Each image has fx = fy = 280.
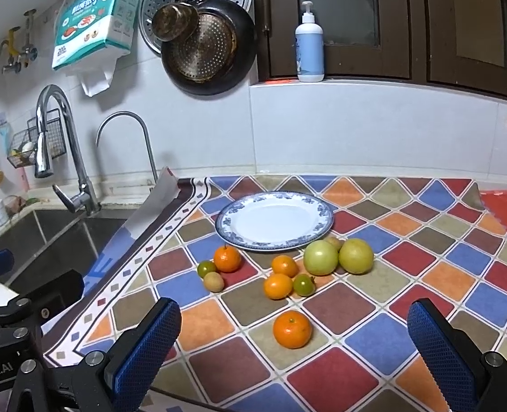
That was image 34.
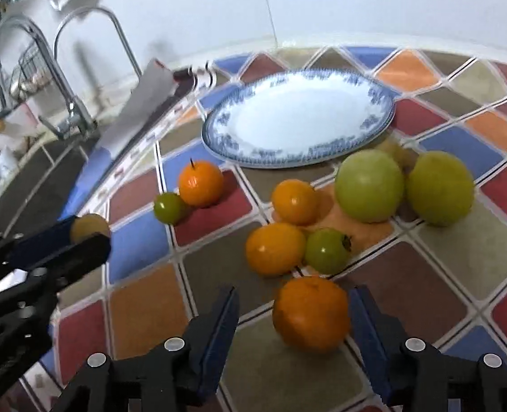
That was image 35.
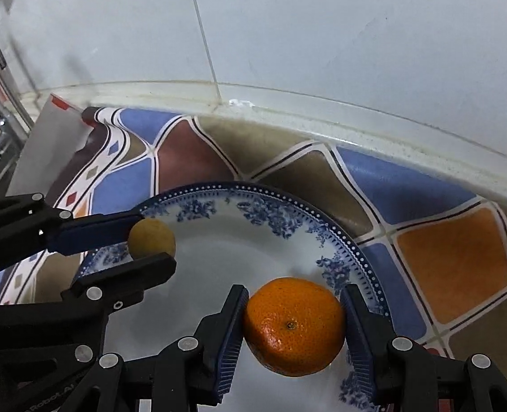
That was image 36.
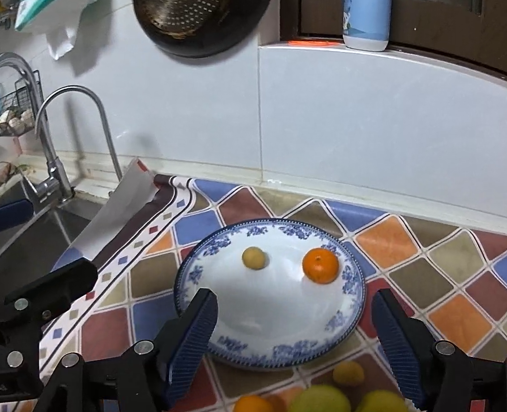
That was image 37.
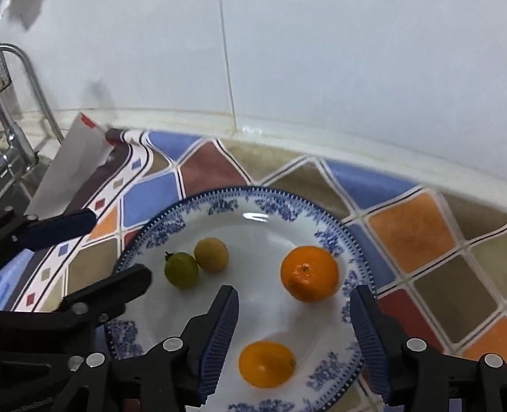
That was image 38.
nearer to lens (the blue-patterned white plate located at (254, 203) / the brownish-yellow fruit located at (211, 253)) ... the brownish-yellow fruit
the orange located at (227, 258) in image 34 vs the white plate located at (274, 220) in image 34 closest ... the orange
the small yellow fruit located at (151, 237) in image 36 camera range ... 0.14 meters
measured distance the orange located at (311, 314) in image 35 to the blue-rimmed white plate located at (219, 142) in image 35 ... 0.22 meters
